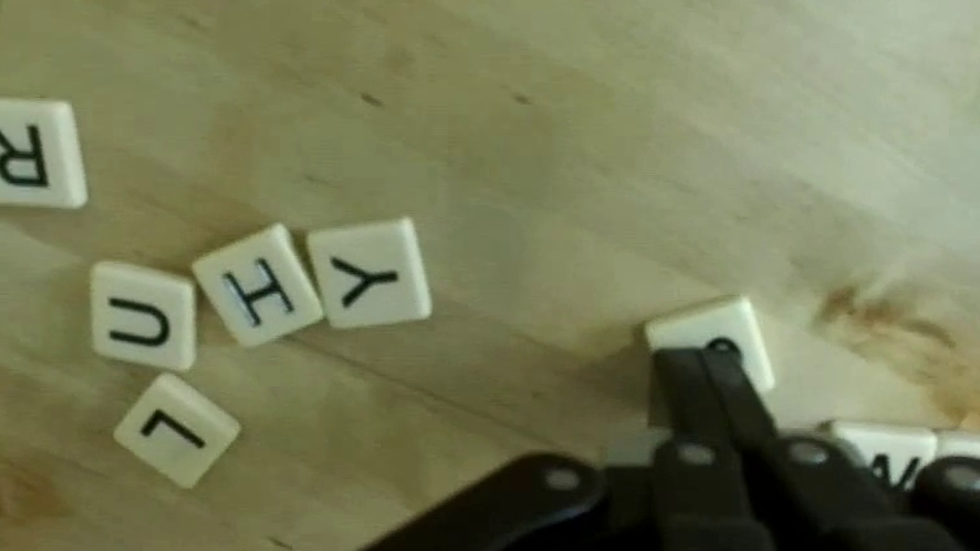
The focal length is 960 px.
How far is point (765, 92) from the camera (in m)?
0.153
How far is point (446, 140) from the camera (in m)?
0.161
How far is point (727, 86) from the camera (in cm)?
15.3
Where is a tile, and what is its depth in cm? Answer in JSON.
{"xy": [15, 128], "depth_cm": 16.3}
